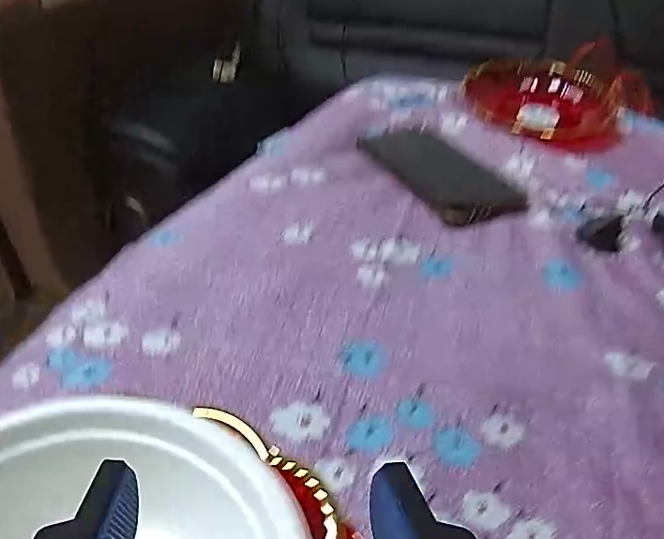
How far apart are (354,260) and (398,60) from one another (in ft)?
3.799

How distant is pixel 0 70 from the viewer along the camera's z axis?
1000 mm

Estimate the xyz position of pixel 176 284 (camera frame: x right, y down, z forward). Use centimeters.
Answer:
(-9.6, 0.9, 34.9)

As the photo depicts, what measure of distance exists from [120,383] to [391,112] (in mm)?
399

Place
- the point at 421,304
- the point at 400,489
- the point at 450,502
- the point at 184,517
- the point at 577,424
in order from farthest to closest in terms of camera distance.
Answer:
the point at 421,304 → the point at 577,424 → the point at 450,502 → the point at 184,517 → the point at 400,489

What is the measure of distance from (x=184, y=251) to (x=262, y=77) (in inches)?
49.02

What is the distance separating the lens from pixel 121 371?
0.945ft

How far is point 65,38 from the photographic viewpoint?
1124 millimetres

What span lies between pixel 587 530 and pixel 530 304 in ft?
0.492

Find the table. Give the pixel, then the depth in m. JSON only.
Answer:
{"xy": [542, 388], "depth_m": 0.280}

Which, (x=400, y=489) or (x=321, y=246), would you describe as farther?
(x=321, y=246)

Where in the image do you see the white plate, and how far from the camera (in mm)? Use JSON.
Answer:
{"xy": [203, 520], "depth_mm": 155}

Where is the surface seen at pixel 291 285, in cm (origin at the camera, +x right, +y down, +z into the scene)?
(-2.5, 1.0, 35.0)

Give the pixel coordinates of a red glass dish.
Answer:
[542, 98]

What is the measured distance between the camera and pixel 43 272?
1332mm

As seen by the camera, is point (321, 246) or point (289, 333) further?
point (321, 246)

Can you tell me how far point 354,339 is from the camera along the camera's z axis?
312 mm

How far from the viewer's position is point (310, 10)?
57.15 inches

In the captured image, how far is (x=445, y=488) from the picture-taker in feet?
0.772

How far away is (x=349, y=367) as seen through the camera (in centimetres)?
29.5
